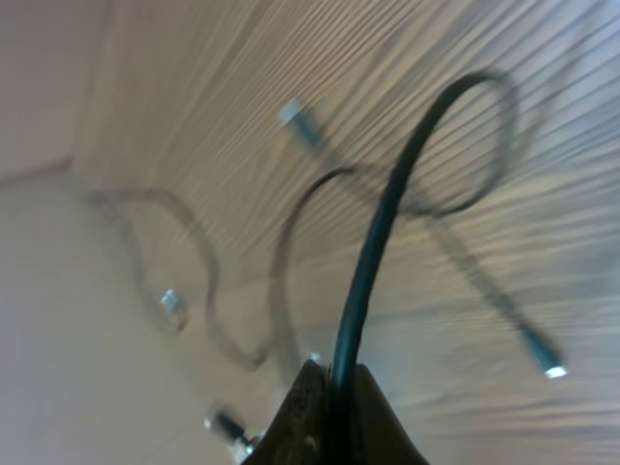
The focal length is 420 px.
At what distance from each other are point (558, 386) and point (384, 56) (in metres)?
0.27

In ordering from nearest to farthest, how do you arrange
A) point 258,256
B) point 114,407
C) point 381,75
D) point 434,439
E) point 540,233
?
point 540,233
point 381,75
point 434,439
point 258,256
point 114,407

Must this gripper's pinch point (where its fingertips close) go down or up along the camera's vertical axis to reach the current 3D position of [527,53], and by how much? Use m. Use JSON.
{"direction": "up", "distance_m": 0.131}

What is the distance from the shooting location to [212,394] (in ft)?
2.96

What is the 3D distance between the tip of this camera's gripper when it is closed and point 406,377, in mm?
346

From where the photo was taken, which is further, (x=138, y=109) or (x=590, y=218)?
(x=138, y=109)

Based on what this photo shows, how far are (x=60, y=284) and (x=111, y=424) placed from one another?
300mm

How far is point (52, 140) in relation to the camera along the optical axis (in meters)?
0.79

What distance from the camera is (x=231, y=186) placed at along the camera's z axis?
1.608 feet

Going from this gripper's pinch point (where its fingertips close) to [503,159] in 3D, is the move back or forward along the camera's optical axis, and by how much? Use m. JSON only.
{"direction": "forward", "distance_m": 0.154}

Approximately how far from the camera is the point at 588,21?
0.624ft

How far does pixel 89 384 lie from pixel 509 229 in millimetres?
885

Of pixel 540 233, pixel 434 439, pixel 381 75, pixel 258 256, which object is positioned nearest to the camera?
pixel 540 233

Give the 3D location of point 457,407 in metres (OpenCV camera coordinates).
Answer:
(0.136, 0.161, 0.374)

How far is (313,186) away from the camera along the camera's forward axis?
1.273 feet

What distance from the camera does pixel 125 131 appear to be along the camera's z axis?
0.64 m

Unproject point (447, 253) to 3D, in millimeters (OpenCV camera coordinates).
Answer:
(104, 16, 310)

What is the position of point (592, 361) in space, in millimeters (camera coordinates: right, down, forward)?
(186, 85, 260)

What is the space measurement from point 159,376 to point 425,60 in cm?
89.5

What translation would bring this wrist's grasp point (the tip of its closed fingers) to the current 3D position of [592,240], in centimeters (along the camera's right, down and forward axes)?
(15.7, -2.9, 13.6)

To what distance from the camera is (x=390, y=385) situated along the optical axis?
0.43 meters

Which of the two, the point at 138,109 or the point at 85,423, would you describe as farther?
the point at 85,423

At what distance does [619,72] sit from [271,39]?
254mm

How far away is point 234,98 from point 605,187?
0.33m

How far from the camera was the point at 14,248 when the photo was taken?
0.87m

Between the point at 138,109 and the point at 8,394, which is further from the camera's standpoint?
the point at 8,394

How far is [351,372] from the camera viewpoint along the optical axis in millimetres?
83
